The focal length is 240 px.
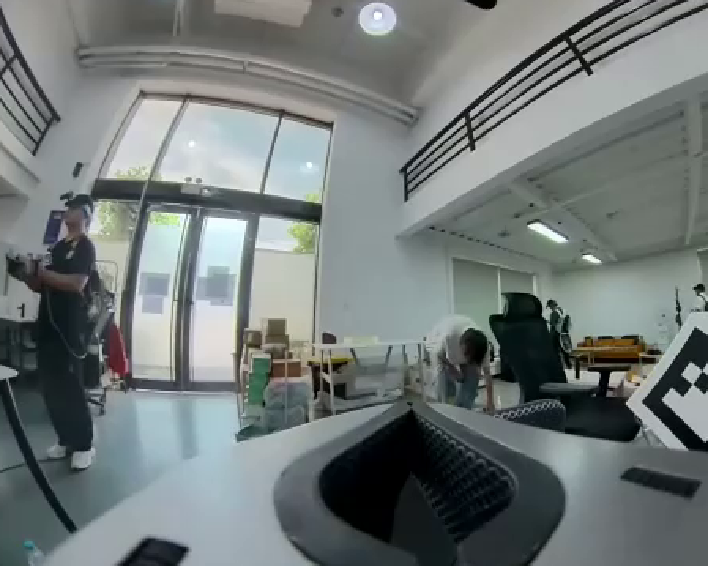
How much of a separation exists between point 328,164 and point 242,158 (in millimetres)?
1332

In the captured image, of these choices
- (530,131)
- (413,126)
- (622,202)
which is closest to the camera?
(530,131)

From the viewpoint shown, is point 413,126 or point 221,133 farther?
point 413,126

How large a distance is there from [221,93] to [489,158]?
4243 millimetres

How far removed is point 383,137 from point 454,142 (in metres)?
1.606

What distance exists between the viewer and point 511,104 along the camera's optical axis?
74.52 inches

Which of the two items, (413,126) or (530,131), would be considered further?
(413,126)

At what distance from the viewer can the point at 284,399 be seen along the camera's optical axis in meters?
1.978

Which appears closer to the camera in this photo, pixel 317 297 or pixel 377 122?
pixel 317 297

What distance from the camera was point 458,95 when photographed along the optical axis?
2.747 meters

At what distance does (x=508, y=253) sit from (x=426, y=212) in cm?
309.8

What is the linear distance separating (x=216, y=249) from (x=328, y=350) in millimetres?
2151

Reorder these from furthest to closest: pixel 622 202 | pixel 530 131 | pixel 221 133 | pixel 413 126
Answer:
pixel 413 126, pixel 221 133, pixel 622 202, pixel 530 131

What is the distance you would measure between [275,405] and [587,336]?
269.46 inches

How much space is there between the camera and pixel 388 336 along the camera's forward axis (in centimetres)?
349.9

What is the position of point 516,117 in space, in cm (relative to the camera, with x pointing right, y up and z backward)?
(149.4, 166.2, -169.5)

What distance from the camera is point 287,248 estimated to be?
348.6cm

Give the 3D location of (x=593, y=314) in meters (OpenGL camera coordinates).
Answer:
(5.882, -0.806, -4.046)

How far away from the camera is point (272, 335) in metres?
2.556

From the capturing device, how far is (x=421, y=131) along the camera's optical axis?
358.9 centimetres

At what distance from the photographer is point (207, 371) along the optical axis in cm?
291.6

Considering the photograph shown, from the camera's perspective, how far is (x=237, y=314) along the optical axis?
3.119 metres

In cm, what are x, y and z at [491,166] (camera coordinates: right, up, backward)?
(133.3, 120.8, -199.6)
